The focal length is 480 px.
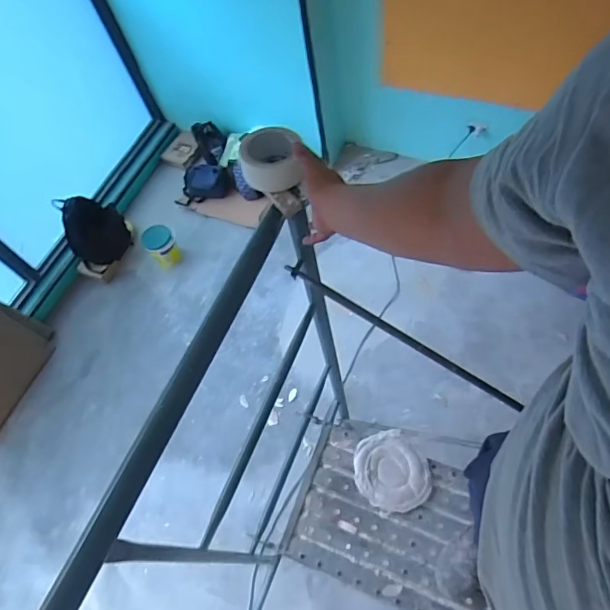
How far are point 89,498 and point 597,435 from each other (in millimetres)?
2521

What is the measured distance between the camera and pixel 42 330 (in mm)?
2554

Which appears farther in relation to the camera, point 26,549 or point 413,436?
point 26,549

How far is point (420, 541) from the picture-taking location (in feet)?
3.950

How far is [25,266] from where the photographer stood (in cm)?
254.1

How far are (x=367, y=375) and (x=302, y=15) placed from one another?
5.577 ft

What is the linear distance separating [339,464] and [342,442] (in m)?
0.063

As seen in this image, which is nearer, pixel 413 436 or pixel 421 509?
pixel 421 509

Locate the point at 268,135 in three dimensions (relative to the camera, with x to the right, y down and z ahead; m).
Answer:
(-0.057, -0.268, 0.752)

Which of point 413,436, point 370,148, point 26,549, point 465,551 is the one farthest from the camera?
point 370,148

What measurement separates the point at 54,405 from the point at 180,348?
0.718 m

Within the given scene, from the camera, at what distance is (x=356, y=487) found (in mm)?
1289

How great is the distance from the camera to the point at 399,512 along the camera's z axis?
1221mm

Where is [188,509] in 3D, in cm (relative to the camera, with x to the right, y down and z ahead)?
(-50.6, 88.7, 206.1)

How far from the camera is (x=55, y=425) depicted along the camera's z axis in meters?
2.431

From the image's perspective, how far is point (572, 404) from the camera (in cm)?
25.9

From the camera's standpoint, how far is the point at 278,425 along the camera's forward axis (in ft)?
7.382

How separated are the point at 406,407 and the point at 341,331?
19.64 inches

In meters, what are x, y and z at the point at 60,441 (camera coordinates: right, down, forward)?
(-1.228, 0.685, 2.392)

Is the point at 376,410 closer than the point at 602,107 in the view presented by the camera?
No

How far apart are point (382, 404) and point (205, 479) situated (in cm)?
87.5

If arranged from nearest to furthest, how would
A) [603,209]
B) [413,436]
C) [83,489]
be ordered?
1. [603,209]
2. [413,436]
3. [83,489]

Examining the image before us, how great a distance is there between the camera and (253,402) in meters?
2.283
